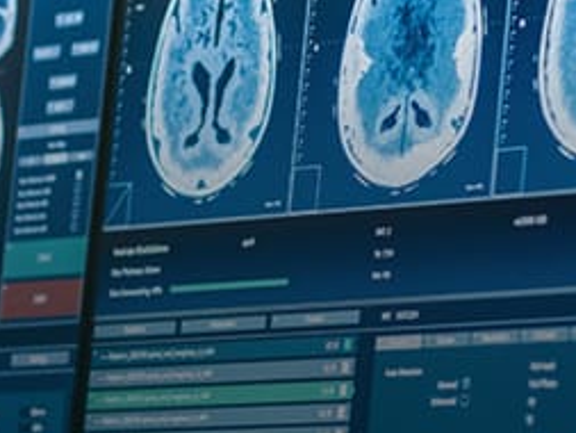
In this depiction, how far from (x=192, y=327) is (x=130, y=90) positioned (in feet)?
0.49

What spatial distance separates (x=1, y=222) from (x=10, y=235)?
0.01 meters

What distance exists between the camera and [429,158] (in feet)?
5.81

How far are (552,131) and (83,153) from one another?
12.8 inches

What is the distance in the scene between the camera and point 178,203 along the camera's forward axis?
1886mm

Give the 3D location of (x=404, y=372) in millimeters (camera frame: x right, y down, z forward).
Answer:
(54, 72, 1749)

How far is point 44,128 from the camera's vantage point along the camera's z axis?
1974mm

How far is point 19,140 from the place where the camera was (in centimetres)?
199

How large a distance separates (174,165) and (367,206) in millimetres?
146

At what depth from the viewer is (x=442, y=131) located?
177 cm

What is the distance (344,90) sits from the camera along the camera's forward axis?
1825 millimetres

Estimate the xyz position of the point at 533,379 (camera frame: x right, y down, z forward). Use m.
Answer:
(0.11, 0.07, 1.69)

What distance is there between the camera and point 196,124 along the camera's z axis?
190 centimetres

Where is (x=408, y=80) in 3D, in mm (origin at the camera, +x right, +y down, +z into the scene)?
(58, -65, 1797)

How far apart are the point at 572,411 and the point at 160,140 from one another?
336mm

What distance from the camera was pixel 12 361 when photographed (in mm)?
1949

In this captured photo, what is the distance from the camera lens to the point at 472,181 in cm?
175

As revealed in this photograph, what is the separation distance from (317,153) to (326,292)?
0.24ft
